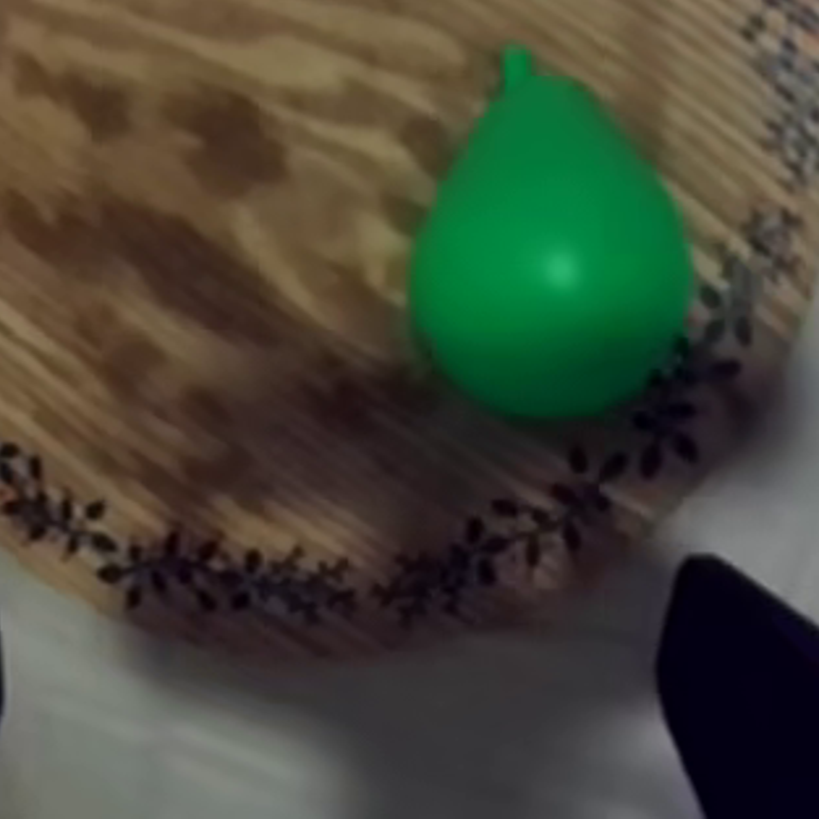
(1) To pick up the pear, how wide is it across?
[1] 22.8 cm [2] 12.5 cm [3] 6.8 cm [4] 3.7 cm
Solution: 3
(2) Looking at this photo, is the board or the pear farther from where the picture was taken?
[1] the pear [2] the board
Solution: 2
(3) How much is the distance from the board at pixel x=142, y=228 to the pear at pixel x=550, y=268?
[1] 13.5 cm [2] 3.4 cm [3] 8.5 cm [4] 5.3 cm
Solution: 1
